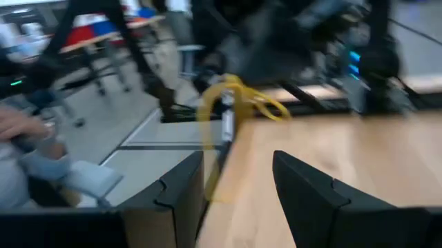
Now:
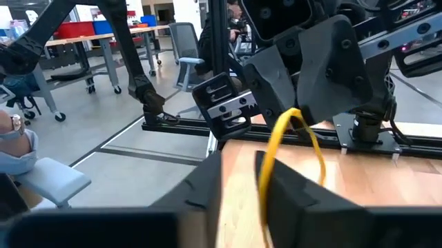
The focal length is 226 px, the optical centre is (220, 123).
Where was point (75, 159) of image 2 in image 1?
[102, 158]
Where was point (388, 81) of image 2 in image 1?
[392, 39]
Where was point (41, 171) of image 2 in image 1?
[77, 173]
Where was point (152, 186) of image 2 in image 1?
hidden
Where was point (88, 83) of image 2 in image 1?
[98, 85]
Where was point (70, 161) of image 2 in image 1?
[98, 161]
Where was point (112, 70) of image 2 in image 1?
[118, 69]
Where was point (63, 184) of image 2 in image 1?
[100, 182]
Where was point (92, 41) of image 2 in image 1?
[95, 44]
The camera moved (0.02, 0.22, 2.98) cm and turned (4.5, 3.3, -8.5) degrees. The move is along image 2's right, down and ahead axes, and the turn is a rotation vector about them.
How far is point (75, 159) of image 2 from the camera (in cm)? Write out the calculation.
Match in image 1: (102, 158)
Lens distortion: small
Corrected for the turn = (102, 158) rotated by (-4.5, -3.3, 8.5) degrees = (78, 158)
Parallax in x = 78 − 75 = 3 px, too small to triangulate
Depth by eye ≈ 209.7 cm
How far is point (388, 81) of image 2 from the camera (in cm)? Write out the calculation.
Match in image 1: (392, 39)
Lens distortion: small
Corrected for the turn = (392, 39) rotated by (-4.5, -3.3, 8.5) degrees = (378, 85)
Parallax in x = 378 − 388 = -10 px
Pixels from centre = 378 − 220 = 158 px
Depth = (focal length × move right − pixels from centre × move ahead) / parallax = (226 × 0.02 − 158 × 2.98) / (-10) = (4.52 − 470.84) / (-10) = -466.32 / (-10) = 46.6 cm
